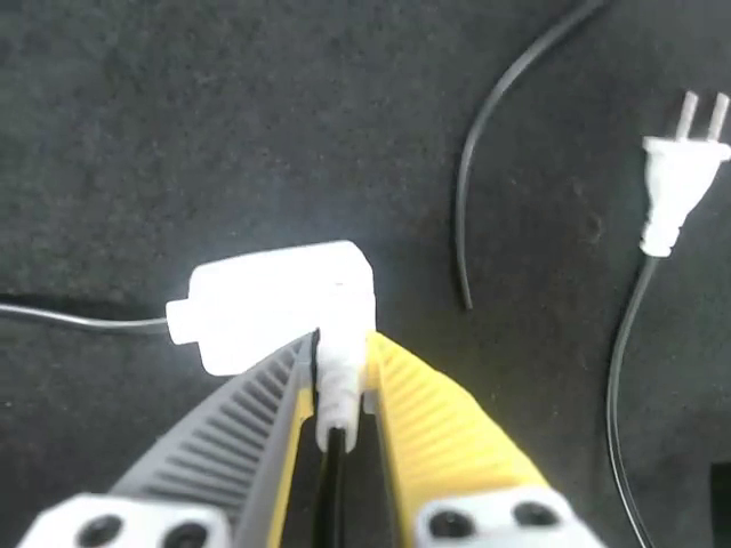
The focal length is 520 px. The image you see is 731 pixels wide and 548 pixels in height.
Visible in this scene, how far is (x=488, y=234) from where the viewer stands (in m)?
0.177

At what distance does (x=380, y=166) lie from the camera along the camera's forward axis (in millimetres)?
158

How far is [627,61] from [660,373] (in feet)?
0.444

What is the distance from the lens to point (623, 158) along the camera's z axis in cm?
18.2

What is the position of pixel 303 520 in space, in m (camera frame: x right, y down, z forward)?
(-0.019, 0.095, 0.196)

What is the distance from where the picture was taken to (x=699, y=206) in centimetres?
20.0

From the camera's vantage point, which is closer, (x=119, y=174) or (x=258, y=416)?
(x=258, y=416)

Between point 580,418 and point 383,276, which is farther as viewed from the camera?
point 580,418

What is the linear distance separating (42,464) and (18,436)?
0.47 inches

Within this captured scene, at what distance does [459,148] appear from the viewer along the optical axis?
6.42 inches

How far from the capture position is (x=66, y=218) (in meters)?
0.138

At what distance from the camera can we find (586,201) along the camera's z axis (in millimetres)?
184

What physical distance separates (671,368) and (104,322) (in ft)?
0.742

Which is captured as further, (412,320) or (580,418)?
(580,418)

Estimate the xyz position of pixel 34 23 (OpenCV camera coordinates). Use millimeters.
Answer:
(-75, -57, 122)

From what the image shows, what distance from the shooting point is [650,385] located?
0.749 ft

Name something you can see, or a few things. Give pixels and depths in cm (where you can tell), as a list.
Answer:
- loose plug [676, 170]: 17.6 cm
- thin cord [81, 322]
- black counter [173, 115]: 13.7 cm
- white held plug [339, 386]: 11.9 cm
- white socket block [273, 299]: 13.9 cm

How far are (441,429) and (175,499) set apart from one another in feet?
0.154
